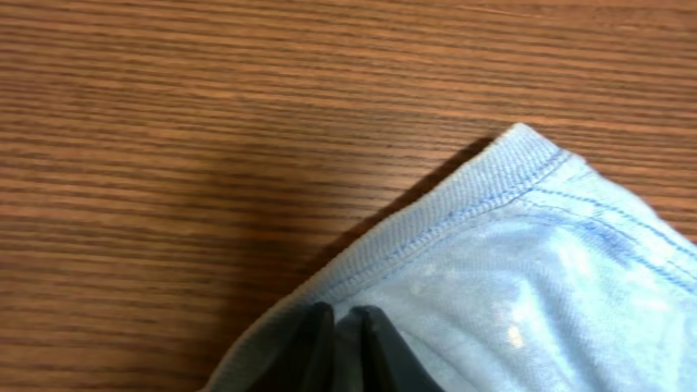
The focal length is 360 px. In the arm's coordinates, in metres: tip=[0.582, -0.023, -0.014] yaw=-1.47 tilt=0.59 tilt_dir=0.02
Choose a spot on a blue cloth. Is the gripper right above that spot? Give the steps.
Blue cloth: pixel (526, 273)
Where the gripper would land: (346, 322)
Offset right in the picture ≈ 0.051 m
Offset up in the picture ≈ 0.013 m
Picture right, in the arm's axes = (cos(yaw), sin(yaw)) = (cos(-1.47), sin(-1.47)) = (0.101, -0.995)
Picture up, in the arm's axes = (-sin(yaw), cos(yaw)) = (0.995, 0.101)
Move = offset right * picture right + offset up * picture up = 0.051 * (0.101, -0.995) + 0.013 * (0.995, 0.101) = (0.018, -0.049) m
Goal = tip + move = (0.582, -0.023) + (0.018, -0.049) = (0.600, -0.072) m
Length of the move = sqrt(0.018^2 + (-0.049)^2) = 0.052 m
Lined up (within 0.02 m)? 0.052 >= 0.02, so no
